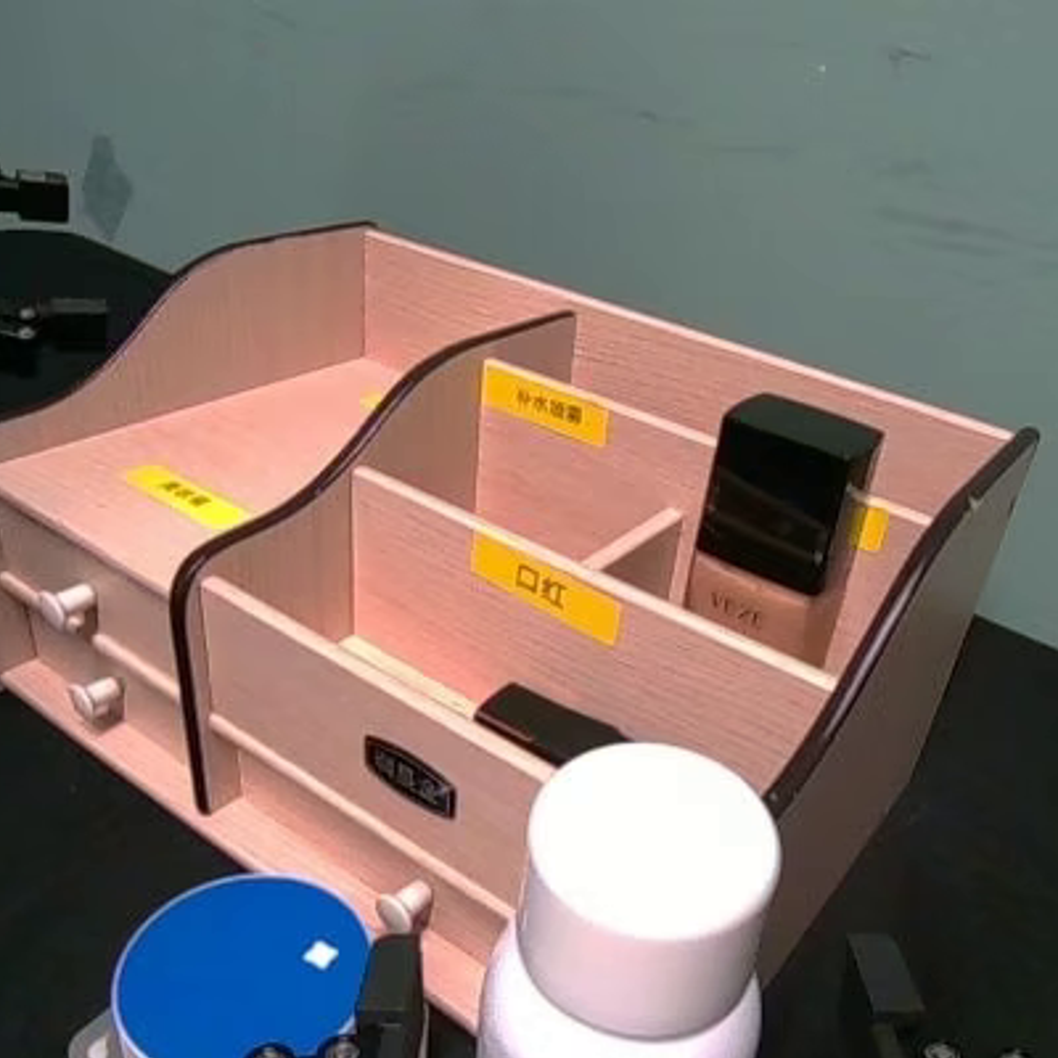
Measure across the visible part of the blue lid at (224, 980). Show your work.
Real size ≈ 5.1 cm
Endpoints: (118, 1020), (363, 929)
Size in the image = √((363 - 118)² + (1020 - 929)²) = 261 px
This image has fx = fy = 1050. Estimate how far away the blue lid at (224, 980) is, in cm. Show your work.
Depth = focal length · real size / size in the image = 1050 · 5.1 / 261 = 20.5 cm
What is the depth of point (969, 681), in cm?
43.9
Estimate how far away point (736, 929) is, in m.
0.135
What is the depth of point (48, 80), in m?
0.794
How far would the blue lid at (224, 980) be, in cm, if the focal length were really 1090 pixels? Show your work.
Depth = focal length · real size / size in the image = 1090 · 5.1 / 261 = 21.3 cm
